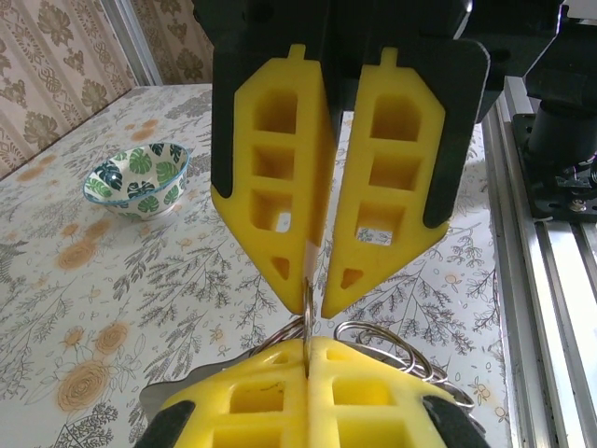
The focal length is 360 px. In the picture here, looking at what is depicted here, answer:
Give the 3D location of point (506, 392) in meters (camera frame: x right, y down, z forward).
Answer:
(0.135, 0.111, 0.238)

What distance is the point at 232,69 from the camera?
8.7 centimetres

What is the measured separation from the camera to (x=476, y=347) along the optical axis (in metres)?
0.26

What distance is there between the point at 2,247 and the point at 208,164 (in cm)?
27.0

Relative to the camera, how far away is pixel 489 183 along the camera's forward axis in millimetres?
400

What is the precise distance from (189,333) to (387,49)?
0.944 ft

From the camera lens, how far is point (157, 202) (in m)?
0.40

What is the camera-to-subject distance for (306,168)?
87 mm

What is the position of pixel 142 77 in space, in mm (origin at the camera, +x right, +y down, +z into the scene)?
(-368, -340, 832)

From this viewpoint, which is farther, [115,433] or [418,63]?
[115,433]

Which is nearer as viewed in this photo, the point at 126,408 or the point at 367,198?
the point at 367,198

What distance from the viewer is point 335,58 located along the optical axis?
0.10m

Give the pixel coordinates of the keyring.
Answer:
[397,342]

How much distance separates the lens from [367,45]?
8.0 centimetres

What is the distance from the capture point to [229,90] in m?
0.09

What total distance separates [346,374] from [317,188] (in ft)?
0.15

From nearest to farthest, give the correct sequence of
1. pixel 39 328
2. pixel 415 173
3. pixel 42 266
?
pixel 415 173
pixel 39 328
pixel 42 266
